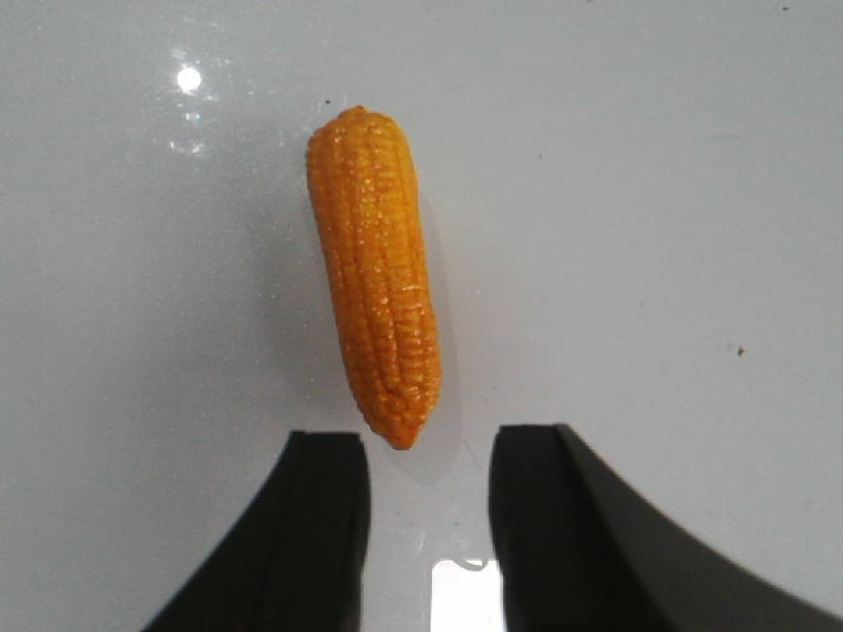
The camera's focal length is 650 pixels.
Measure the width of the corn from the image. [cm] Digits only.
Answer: 3.7
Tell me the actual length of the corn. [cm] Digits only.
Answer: 13.3
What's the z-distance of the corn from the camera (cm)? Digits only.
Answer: 24.8
